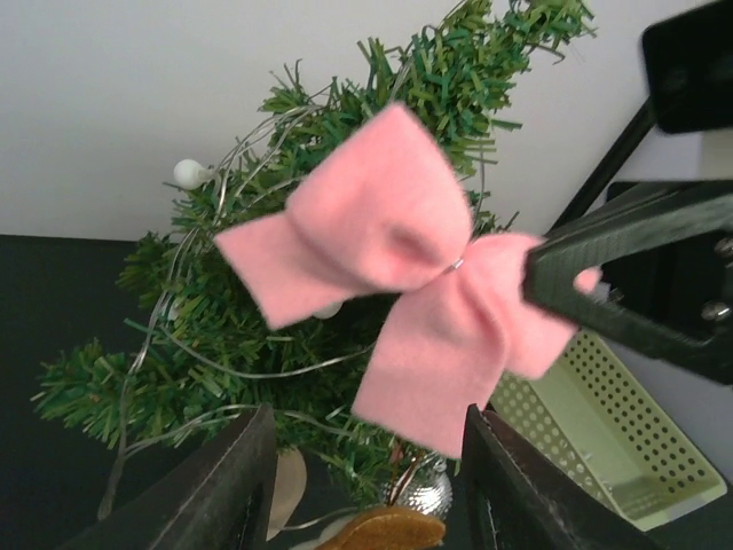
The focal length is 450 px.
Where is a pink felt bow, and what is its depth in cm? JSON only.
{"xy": [378, 222], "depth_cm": 11.4}
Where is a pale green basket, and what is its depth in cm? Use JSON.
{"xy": [591, 418], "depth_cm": 66.3}
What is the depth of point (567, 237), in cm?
13.7
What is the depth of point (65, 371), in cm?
24.9
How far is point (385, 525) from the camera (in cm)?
18.2
